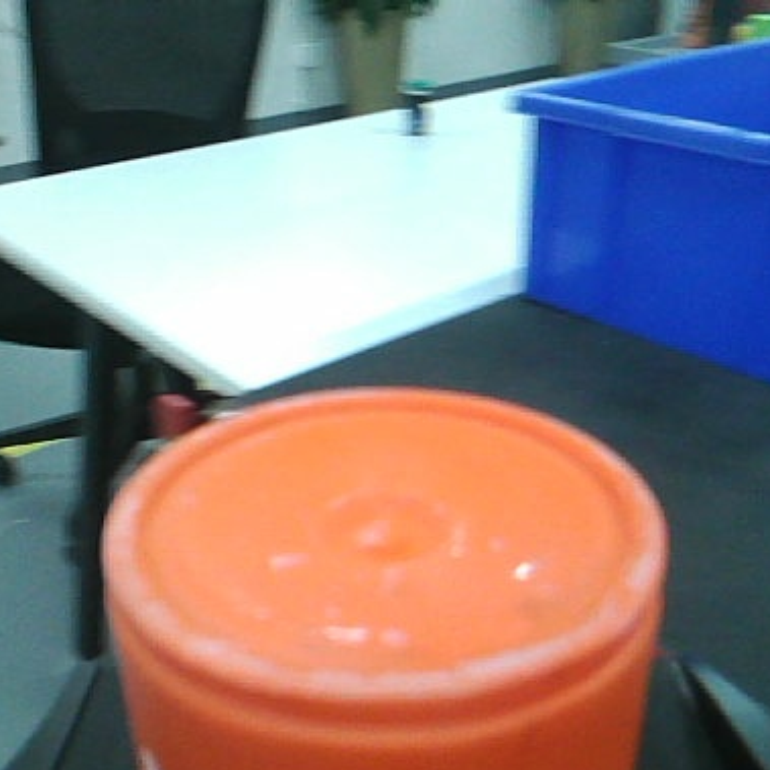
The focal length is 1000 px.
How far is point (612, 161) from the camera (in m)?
0.789
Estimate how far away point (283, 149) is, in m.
1.575
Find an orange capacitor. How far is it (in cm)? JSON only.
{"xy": [385, 653], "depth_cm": 7.1}
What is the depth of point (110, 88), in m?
1.843
